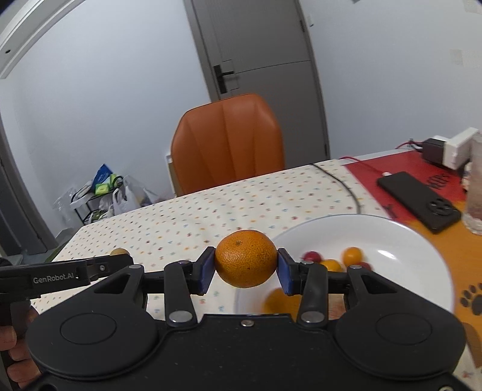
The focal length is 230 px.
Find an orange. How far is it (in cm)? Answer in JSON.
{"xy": [246, 255], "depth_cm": 12.1}
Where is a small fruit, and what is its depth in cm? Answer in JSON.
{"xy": [352, 255], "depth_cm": 21.6}
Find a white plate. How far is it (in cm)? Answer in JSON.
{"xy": [399, 254], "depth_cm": 20.1}
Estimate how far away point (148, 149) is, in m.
1.830
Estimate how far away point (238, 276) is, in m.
0.119
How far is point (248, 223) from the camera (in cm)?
36.4
